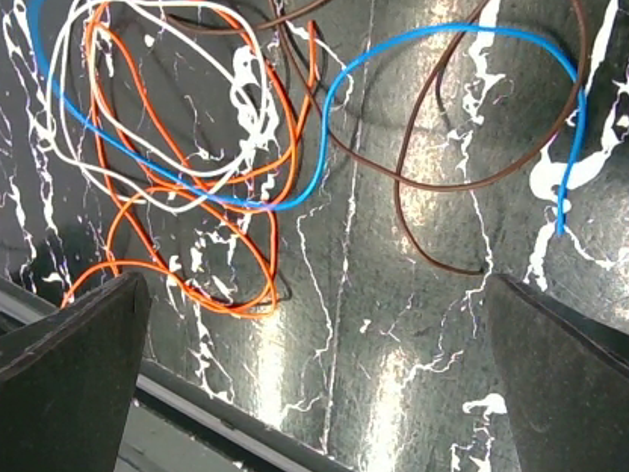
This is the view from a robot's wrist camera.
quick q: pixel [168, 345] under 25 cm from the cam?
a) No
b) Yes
a

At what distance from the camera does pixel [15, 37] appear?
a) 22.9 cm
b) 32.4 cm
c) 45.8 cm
b

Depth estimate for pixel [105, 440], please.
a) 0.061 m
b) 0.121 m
b

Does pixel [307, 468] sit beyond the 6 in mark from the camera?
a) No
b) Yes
b

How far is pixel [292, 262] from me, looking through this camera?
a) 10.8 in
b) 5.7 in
a

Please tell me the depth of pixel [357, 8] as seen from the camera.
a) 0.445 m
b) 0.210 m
b

